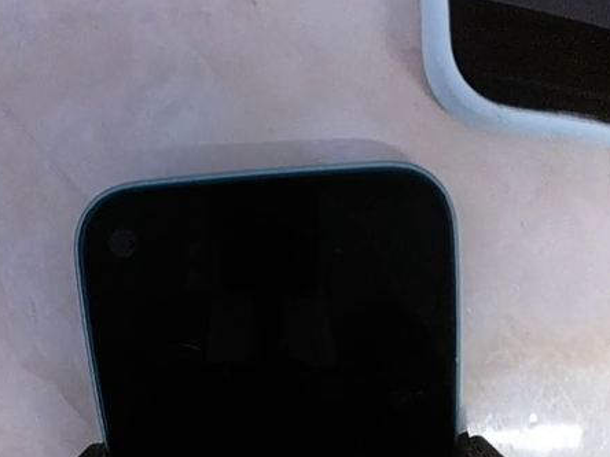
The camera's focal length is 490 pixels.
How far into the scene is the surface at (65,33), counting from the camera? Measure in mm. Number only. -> 89
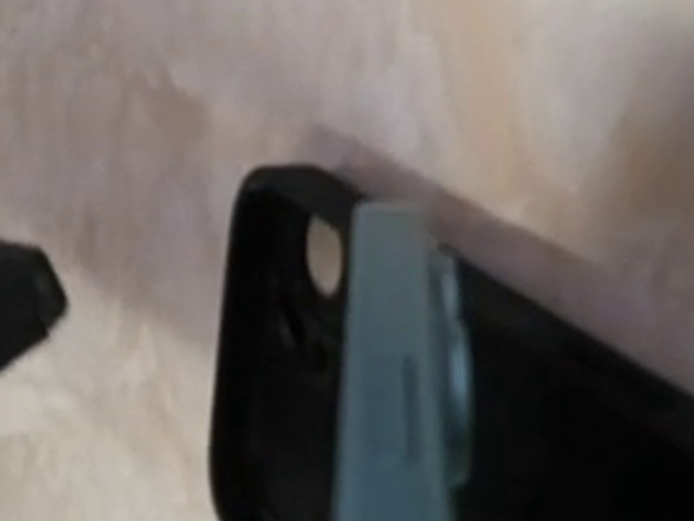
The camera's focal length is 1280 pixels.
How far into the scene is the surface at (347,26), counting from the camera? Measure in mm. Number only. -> 219
